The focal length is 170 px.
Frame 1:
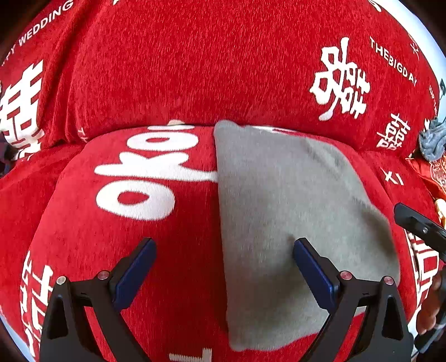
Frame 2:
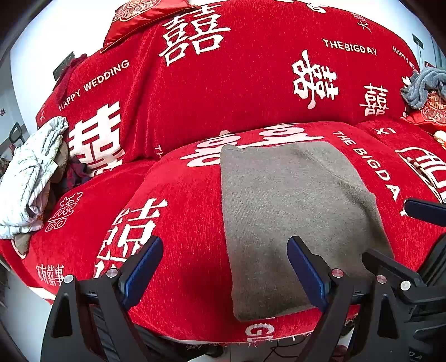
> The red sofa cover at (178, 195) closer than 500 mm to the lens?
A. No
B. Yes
B
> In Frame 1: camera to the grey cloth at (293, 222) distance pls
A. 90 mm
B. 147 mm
B
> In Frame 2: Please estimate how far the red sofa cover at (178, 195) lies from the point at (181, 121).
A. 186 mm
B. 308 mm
B
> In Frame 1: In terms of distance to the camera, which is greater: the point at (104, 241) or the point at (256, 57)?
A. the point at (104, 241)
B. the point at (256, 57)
B
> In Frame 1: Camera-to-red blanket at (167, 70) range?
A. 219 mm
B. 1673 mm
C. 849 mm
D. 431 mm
A
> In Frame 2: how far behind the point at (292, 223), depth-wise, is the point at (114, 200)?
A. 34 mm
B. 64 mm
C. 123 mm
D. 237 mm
D
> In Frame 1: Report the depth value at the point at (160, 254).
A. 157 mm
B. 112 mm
A
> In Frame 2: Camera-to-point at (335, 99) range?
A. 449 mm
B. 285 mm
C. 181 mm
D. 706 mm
A
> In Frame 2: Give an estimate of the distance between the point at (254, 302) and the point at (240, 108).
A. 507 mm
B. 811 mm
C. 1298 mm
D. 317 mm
A
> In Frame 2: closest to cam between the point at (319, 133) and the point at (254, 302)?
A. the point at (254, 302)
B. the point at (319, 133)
A
